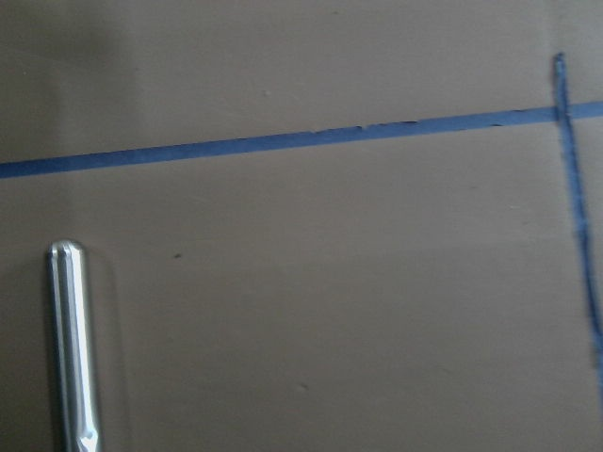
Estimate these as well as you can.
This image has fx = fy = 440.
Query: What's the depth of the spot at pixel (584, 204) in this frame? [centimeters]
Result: 28.7
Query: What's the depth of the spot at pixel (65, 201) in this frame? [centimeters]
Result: 28.4
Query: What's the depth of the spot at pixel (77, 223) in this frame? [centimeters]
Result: 28.3
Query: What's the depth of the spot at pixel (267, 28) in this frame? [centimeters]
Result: 28.8
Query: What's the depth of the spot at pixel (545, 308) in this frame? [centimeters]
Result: 28.4
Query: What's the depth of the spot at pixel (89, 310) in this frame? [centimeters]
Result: 27.1
